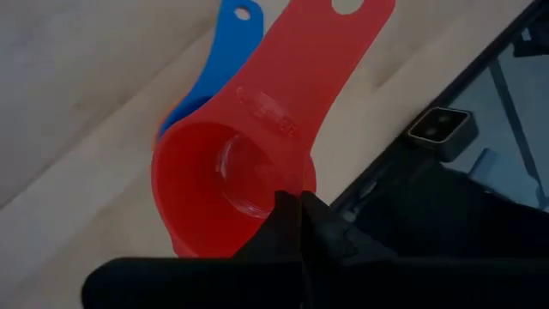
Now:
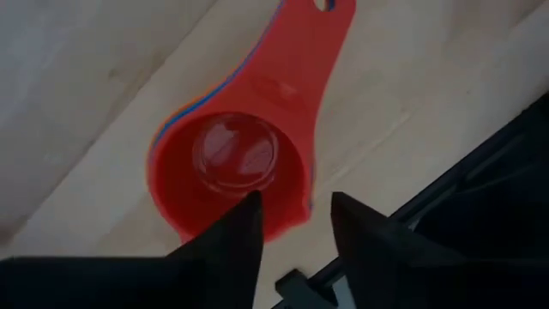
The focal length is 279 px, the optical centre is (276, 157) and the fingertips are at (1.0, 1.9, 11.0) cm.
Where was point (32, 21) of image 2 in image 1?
[9, 58]
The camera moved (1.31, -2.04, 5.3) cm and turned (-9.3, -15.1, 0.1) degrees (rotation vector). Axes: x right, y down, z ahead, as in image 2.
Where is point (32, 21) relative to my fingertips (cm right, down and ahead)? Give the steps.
Same point in image 1: (9, 58)
Lens distortion: small
Without the rotation = (9, 58) rotated by (9.3, 15.1, -0.1) degrees = (112, 28)
Parallax in x = 112 − 32 = 80 px
Pixels from centre = 112 − 276 = -164 px
Depth = (focal length × move right − pixels from centre × move ahead) ÷ parallax = (279 × 1.31 − (-164) × 5.3) ÷ 80 = (365.49 − (-869.2)) ÷ 80 = 1234.69 ÷ 80 = 15.4 cm
Right of the camera ≈ -13.7 cm
Down from the camera ≈ -7.6 cm
Offset = (right, down, depth) − fingertips = (-13.7, -7.6, 15.4) − (1.0, 1.9, 11.0) = (-14.7, -9.5, 4.4) cm
Is that point where the fingertips would close? no
